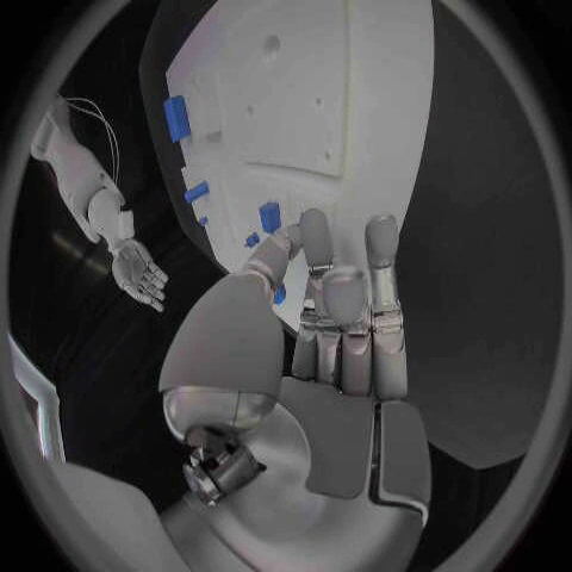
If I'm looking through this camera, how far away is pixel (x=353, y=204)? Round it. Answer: Around 0.12 metres
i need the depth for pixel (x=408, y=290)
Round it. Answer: Around 0.13 metres
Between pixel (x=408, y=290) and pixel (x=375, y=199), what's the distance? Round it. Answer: Around 0.08 metres
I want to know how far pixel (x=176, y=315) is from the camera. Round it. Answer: Around 0.76 metres
